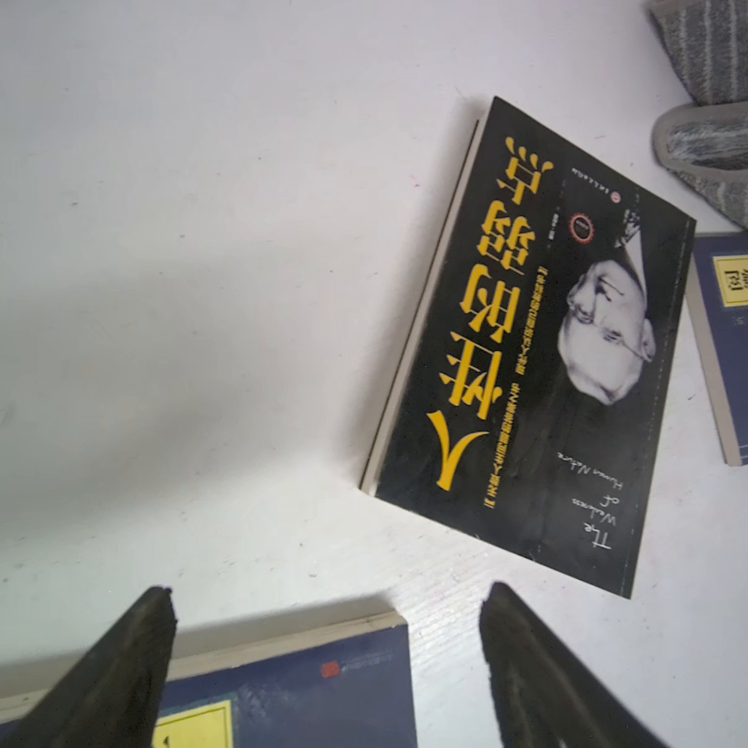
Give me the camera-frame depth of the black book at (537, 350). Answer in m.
0.214 m
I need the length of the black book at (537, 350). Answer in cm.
21.0 cm
